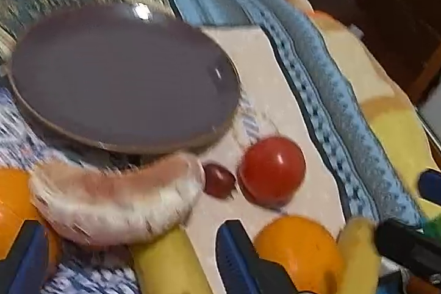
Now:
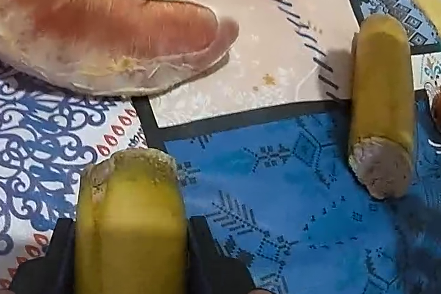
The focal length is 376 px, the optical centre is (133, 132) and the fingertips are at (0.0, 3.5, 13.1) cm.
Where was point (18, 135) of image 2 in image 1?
out of view
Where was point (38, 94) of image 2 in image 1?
[85, 293]
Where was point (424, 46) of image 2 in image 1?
[406, 228]
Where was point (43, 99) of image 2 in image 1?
out of view
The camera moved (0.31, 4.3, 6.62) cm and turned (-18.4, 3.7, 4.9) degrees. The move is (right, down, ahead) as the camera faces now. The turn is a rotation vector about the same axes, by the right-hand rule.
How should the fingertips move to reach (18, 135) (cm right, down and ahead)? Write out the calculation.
In image 1: out of view, so can't triangulate
Depth ≈ 14.0 cm
Right of the camera = (x − centre x) × depth / focal length = (18 − 133) × 14.0 / 376 = -4.3 cm
Down from the camera = (y − centre y) × depth / focal length = (135 − 132) × 14.0 / 376 = 0.1 cm
Offset = (right, down, depth) − fingertips = (-4.3, 0.1, 14.0) − (0.0, 3.5, 13.1) = (-4.3, -3.4, 0.9) cm
Between the fingers? no
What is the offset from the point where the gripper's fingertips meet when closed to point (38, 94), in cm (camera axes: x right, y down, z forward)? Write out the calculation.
In image 1: (85, 293)
Lens distortion: too large to triangulate
Depth ≈ 15.0 cm
Right of the camera = (x − centre x) × depth / focal length = (38 − 133) × 15.0 / 376 = -3.8 cm
Down from the camera = (y − centre y) × depth / focal length = (94 − 132) × 15.0 / 376 = -1.5 cm
Offset = (right, down, depth) − fingertips = (-3.8, -1.5, 15.0) − (0.0, 3.5, 13.1) = (-3.8, -5.0, 1.9) cm
Between the fingers? no
